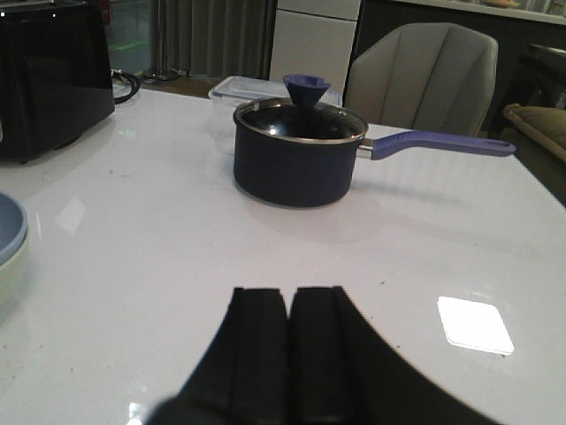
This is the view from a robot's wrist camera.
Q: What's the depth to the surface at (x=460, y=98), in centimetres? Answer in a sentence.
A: Relative to the camera, the surface at (x=460, y=98) sits at a depth of 146.8 cm.
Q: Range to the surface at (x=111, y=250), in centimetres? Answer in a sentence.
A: The surface at (x=111, y=250) appears at a camera distance of 41.9 cm.
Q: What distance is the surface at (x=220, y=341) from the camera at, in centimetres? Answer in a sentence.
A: Seen from the camera, the surface at (x=220, y=341) lies at a depth of 9.2 cm.
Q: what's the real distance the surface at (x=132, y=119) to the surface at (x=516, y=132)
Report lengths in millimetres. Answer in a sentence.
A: The real-world distance between the surface at (x=132, y=119) and the surface at (x=516, y=132) is approximately 1477 mm.
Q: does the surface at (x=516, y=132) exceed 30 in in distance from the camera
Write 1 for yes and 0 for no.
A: 1
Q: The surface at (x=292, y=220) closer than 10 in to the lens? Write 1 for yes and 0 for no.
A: 0
